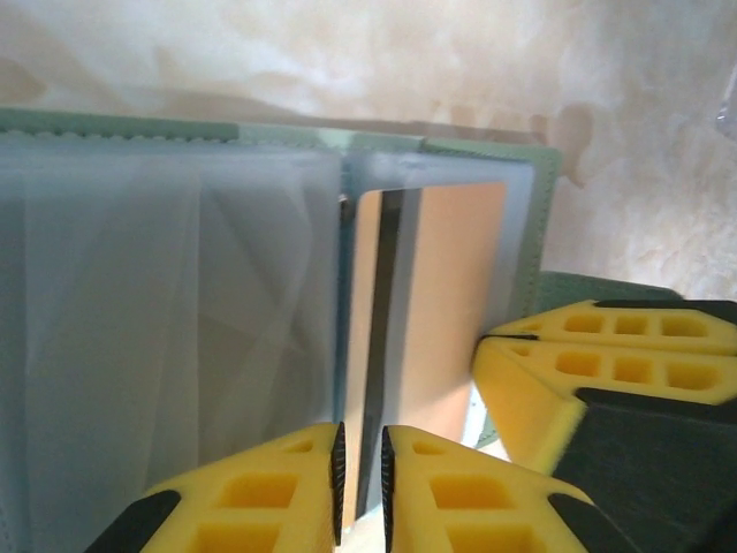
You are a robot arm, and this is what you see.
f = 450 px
I'd like the distance from the camera to the spot at pixel (192,395).
(1) 51 mm
(2) 79 mm
2

I'd like the distance from the camera to the spot at pixel (318,112).
(1) 90 mm
(2) 134 mm
1

I'd like the distance from the camera to the spot at pixel (407,295).
(1) 109 mm
(2) 58 mm
1

I'd like the distance from the camera to the spot at pixel (327,169).
(1) 85 mm
(2) 176 mm
(3) 41 mm
1

I'd like the distance from the camera to the spot at pixel (645,166).
(1) 195 mm
(2) 309 mm
1

I'd like the distance from the camera to the spot at pixel (613,303).
(1) 136 mm
(2) 486 mm
(3) 257 mm
(4) 72 mm
1

